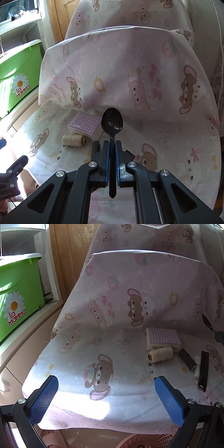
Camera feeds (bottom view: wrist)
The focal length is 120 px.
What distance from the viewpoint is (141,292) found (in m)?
0.25

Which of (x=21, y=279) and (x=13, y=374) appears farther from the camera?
(x=21, y=279)

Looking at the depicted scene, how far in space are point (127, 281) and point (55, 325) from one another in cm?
23.2

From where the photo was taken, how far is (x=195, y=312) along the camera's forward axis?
23.1 centimetres

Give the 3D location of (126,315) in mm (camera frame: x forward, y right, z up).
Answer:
(279, 36, 49)

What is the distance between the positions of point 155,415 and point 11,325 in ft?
1.62

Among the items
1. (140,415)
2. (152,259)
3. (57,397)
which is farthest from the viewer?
(152,259)

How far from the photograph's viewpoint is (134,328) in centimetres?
28.9

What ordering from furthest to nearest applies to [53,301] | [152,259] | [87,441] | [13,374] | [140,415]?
[53,301] → [87,441] → [13,374] → [152,259] → [140,415]

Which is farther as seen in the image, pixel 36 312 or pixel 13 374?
pixel 36 312

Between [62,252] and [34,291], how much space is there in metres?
0.34

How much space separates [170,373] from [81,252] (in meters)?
0.71

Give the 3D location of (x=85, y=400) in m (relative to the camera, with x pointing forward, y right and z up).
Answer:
(0.156, -0.040, -0.099)

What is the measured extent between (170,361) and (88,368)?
161 millimetres

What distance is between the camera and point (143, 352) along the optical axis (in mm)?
230

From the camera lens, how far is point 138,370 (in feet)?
0.64

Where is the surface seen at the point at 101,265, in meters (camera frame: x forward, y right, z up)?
(0.221, -0.022, 0.157)

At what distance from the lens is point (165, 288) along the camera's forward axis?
8.78 inches

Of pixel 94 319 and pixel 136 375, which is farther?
pixel 94 319

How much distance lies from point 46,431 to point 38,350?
1.341ft

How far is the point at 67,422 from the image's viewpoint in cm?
18.7

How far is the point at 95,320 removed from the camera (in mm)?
311

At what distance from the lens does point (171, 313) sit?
0.825ft
